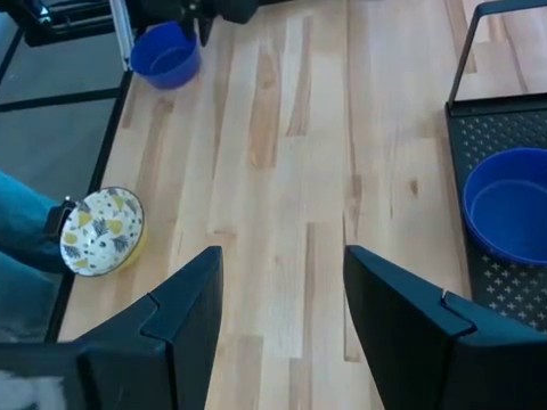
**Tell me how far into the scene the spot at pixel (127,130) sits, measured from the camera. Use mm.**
Approximately 595 millimeters

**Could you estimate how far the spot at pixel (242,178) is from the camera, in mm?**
Approximately 507 millimeters

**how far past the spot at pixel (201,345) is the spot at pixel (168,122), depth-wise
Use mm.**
Approximately 505 millimeters

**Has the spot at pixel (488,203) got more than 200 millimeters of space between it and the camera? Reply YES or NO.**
YES

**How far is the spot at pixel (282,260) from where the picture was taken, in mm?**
Approximately 446 millimeters

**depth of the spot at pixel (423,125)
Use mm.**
Approximately 481 millimeters

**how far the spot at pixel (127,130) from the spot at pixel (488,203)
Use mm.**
Approximately 521 millimeters

